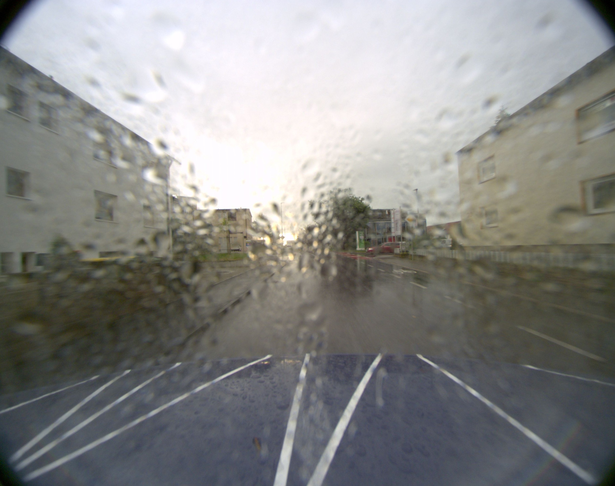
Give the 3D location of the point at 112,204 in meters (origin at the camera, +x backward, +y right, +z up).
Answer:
(-10.33, -9.39, 1.97)

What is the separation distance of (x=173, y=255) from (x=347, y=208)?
2435cm

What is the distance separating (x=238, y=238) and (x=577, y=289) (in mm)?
57903

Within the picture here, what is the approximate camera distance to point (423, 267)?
11.1 metres

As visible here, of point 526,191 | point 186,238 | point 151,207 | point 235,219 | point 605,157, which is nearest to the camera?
point 605,157

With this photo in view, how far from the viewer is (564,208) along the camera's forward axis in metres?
8.95

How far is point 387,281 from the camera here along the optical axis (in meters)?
8.10

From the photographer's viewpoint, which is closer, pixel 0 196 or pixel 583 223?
pixel 0 196

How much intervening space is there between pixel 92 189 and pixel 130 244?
2967mm

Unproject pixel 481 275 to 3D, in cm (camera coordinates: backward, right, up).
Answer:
(-821, 655, -114)

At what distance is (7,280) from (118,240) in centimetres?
453

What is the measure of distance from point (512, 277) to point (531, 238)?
5.20 metres

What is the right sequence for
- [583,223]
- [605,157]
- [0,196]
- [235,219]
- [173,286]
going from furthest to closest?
[235,219] > [583,223] > [605,157] > [0,196] > [173,286]

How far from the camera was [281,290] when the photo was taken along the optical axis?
779 cm

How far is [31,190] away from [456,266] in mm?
16696

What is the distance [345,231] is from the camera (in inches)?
1356

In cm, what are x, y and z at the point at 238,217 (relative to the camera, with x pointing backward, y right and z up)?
(-5748, -1873, 738)

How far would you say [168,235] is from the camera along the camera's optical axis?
1371 centimetres

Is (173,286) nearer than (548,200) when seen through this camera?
Yes

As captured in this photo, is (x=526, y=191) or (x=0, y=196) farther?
(x=526, y=191)

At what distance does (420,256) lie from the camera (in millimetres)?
13568

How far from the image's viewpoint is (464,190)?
585 inches

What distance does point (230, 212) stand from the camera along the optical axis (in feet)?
188
